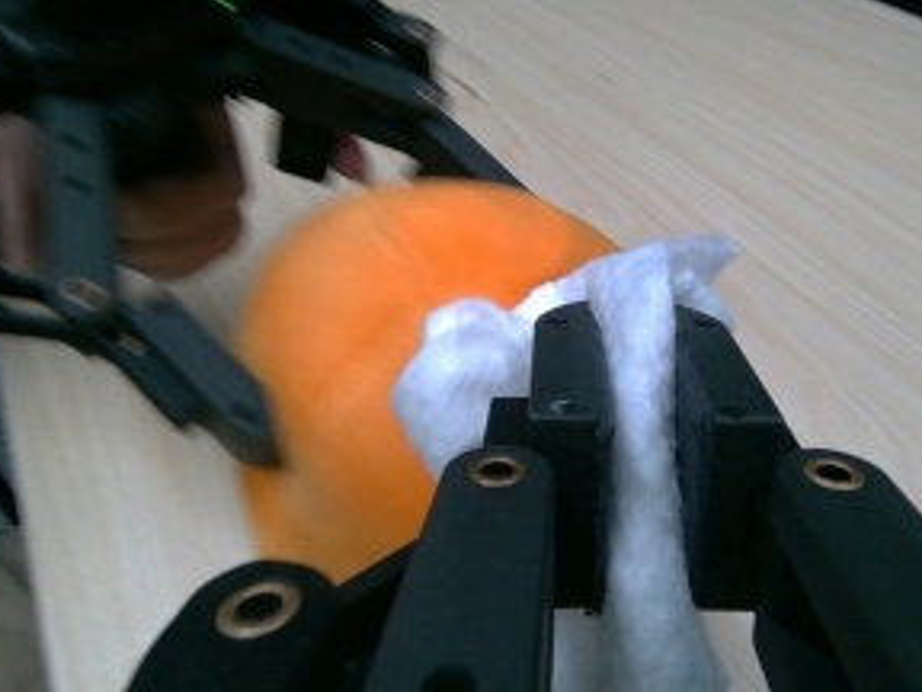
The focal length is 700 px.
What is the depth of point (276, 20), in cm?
18.1
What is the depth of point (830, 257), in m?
0.316
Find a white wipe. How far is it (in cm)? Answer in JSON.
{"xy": [635, 648], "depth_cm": 7.5}
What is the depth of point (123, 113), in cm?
14.9
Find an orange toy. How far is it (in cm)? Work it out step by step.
Position in the image: (411, 248)
Edges: (254, 523), (490, 184)
Size in the image = sqrt((490 - 254)**2 + (523 - 184)**2) = 413 px
Physical size ~ 7.9 cm
Depth = focal length * physical size / size in the image = 700 * 7.9 / 413 = 13.4 cm
